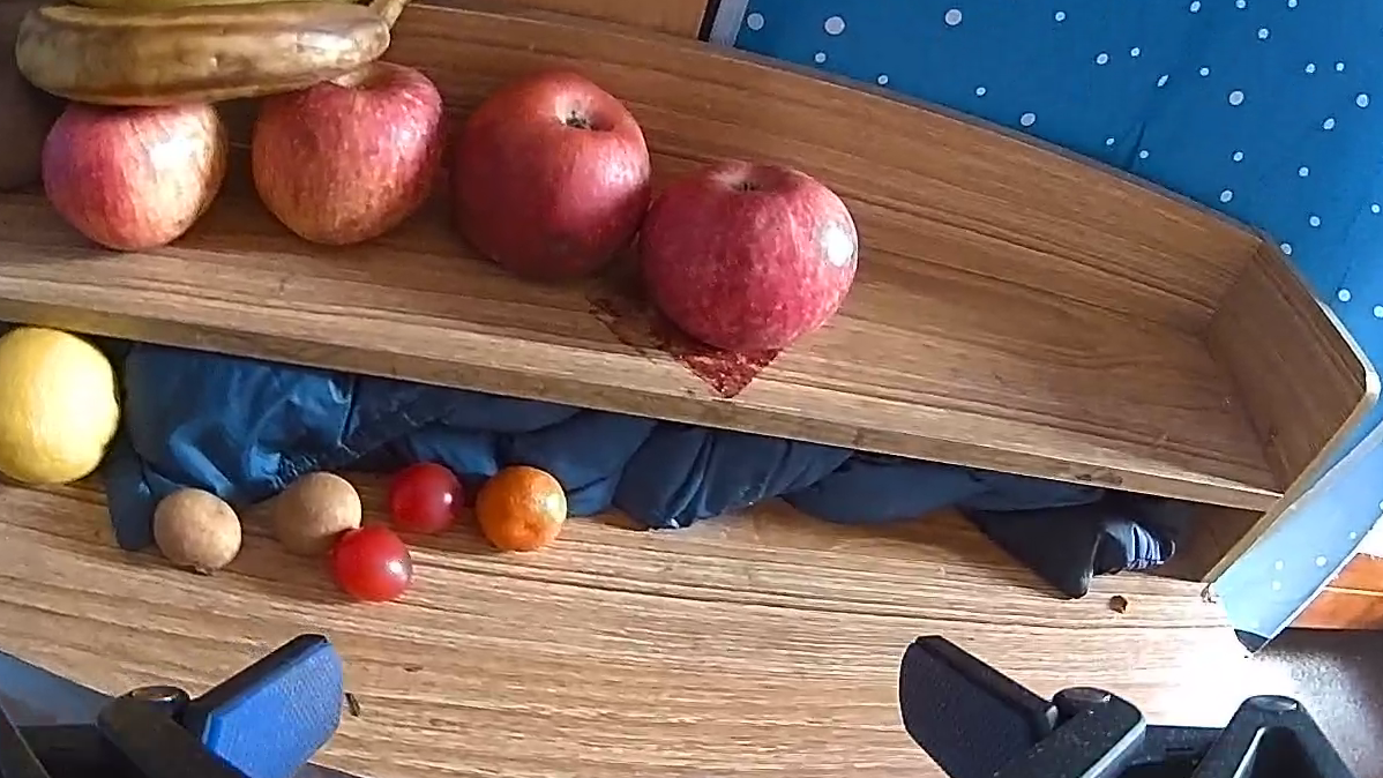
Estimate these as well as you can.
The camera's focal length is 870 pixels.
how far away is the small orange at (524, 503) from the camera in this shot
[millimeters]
286 mm

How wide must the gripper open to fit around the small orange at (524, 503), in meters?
0.031 m

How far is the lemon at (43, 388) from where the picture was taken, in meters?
0.243 m

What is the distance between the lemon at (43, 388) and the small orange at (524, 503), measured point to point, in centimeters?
17.1 cm

